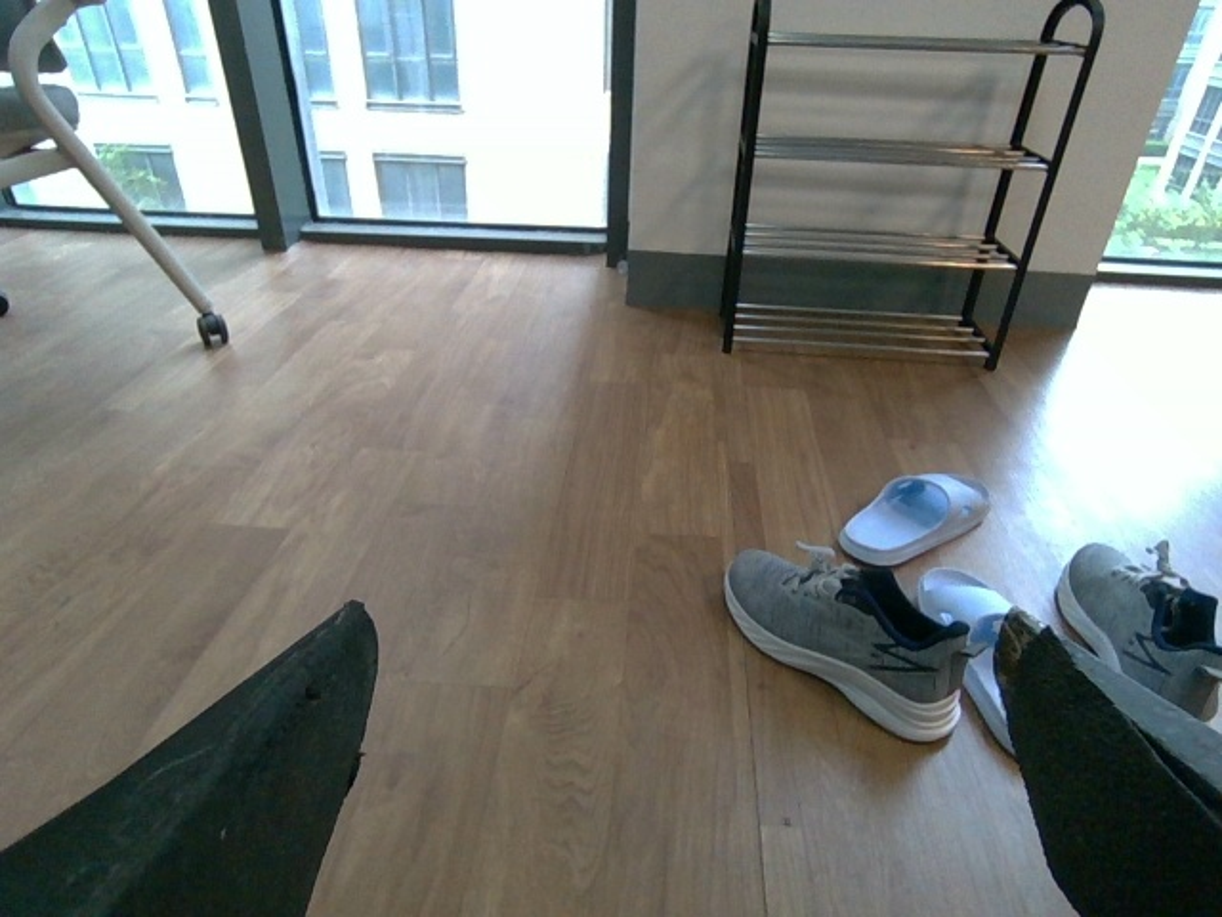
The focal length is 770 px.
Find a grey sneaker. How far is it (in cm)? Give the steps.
Position in the image: (842, 625)
Endpoints: (738, 556), (957, 693)
Size in the image = sqrt((957 - 738)^2 + (693 - 556)^2) = 258 px
Actual size: about 24.0 cm
Depth = focal length * actual size / size in the image = 770 * 24.0 / 258 = 71.6 cm
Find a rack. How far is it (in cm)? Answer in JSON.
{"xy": [753, 323], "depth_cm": 150.1}
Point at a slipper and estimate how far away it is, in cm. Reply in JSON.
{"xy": [923, 511], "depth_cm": 90.3}
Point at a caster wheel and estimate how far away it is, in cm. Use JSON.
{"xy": [210, 323], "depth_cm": 138.2}
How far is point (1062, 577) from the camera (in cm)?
81.8
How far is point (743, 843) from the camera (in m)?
0.588
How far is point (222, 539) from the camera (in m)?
0.886
